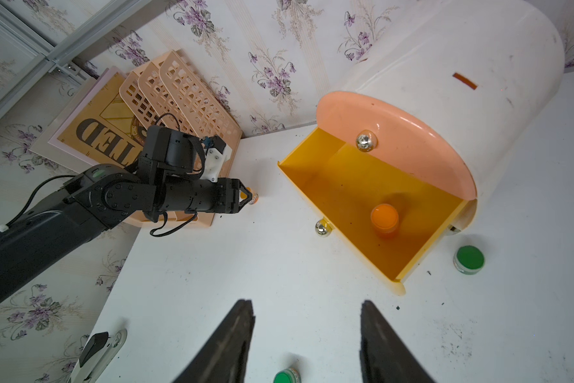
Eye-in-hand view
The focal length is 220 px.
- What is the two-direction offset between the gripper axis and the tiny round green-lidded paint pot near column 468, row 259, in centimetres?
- 23.4 centimetres right and 13.2 centimetres down.
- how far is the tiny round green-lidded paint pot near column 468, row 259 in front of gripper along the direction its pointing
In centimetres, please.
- Around 16.9 centimetres.
